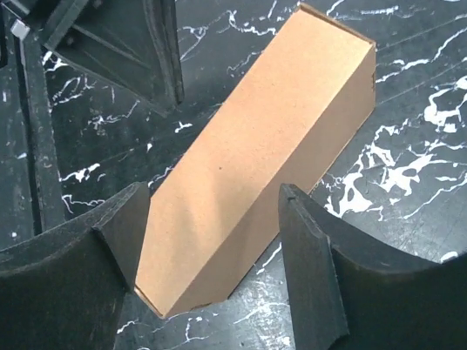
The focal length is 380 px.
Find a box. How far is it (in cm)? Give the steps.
Pixel: (282, 127)
Endpoints: (147, 304), (355, 32)
Apparent size = √((355 − 147)² + (304 − 32)²) = 342 px
Real size ≈ 18.1 cm
Distance from the camera = focal length × real size / apparent size = 380 × 18.1 / 342 = 20.1 cm
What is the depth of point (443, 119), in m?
0.263
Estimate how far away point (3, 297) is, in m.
0.053
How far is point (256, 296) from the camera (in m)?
0.274
